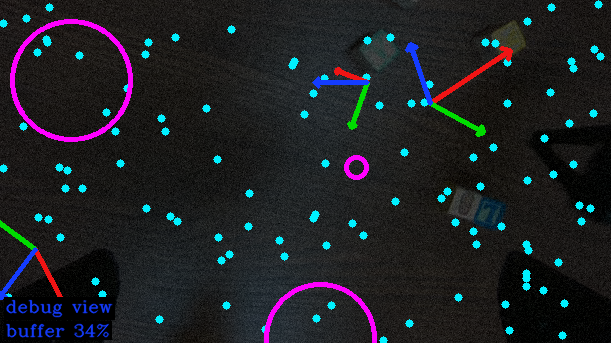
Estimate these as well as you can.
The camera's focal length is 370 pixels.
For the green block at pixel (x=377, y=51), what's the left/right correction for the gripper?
right: 6.9 cm
